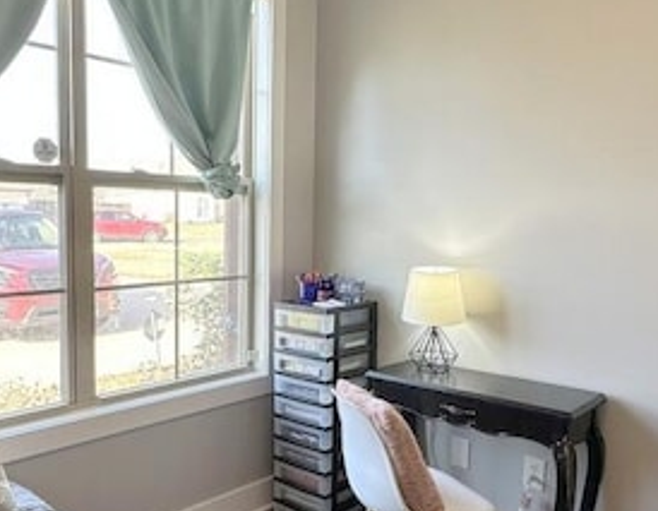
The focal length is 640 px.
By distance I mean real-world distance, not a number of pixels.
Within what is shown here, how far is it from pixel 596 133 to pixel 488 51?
53 centimetres

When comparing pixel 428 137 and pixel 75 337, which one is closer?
pixel 75 337

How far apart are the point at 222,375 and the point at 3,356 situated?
102cm

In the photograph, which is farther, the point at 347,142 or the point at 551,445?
the point at 347,142

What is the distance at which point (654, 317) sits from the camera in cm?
229

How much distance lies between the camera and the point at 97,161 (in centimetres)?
227

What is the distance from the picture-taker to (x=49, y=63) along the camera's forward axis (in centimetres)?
212

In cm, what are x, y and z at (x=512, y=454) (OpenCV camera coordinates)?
(69, 78, 257)

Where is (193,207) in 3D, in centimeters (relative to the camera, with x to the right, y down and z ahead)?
(-60, -20, 268)

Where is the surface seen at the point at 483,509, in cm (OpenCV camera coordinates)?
(47, 80, 205)

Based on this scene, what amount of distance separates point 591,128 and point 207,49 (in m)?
1.48

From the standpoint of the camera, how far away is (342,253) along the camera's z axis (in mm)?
3051

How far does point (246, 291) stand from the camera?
2.93 metres

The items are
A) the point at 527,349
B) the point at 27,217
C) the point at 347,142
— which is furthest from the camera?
the point at 347,142

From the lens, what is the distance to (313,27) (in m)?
3.09

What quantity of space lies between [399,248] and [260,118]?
2.83 ft

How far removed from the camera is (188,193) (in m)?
2.64

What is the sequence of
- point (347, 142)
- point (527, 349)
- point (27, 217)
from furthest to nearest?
point (347, 142)
point (527, 349)
point (27, 217)

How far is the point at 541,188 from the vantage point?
249 cm

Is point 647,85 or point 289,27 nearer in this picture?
point 647,85

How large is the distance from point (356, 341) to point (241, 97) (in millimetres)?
1180

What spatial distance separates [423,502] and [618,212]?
1.20 metres

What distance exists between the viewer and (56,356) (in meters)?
2.18
